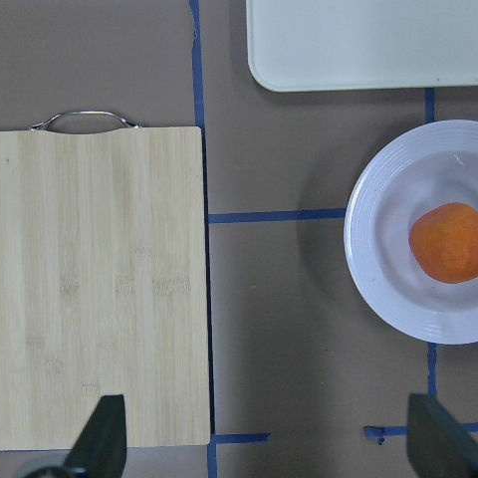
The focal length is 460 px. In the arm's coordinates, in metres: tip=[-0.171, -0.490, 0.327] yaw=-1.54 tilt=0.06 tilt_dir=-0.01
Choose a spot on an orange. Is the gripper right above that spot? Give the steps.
Orange: at (450, 238)
Going straight down, the gripper lands at: (238, 280)
Gap right in the picture ~ 0.194 m
Gap up in the picture ~ 0.046 m
Picture right, in the arm's axes = (cos(yaw), sin(yaw)) = (cos(-1.54), sin(-1.54)) = (0.031, -1.000)
Picture up, in the arm's axes = (-sin(yaw), cos(yaw)) = (1.000, 0.031)
Move = gap right * picture right + gap up * picture up = 0.194 * (0.031, -1.000) + 0.046 * (1.000, 0.031) = (0.052, -0.193) m
Goal = tip + move = (-0.171, -0.490) + (0.052, -0.193) = (-0.119, -0.683) m
Distance to move = sqrt(0.052**2 + (-0.193)**2) = 0.200 m
Lined up (within 0.02 m)? 0.200 >= 0.02, so no
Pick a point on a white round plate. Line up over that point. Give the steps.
White round plate: at (473, 163)
Going straight down, the gripper lands at: (238, 280)
Gap right in the picture ~ 0.238 m
Gap up in the picture ~ 0.119 m
Picture right, in the arm's axes = (cos(yaw), sin(yaw)) = (cos(-1.54), sin(-1.54)) = (0.031, -1.000)
Picture up, in the arm's axes = (-sin(yaw), cos(yaw)) = (1.000, 0.031)
Move = gap right * picture right + gap up * picture up = 0.238 * (0.031, -1.000) + 0.119 * (1.000, 0.031) = (0.126, -0.234) m
Goal = tip + move = (-0.171, -0.490) + (0.126, -0.234) = (-0.045, -0.724) m
Distance to move = sqrt(0.126**2 + (-0.234)**2) = 0.266 m
Already lined up (within 0.02 m)? 0.266 >= 0.02, so no
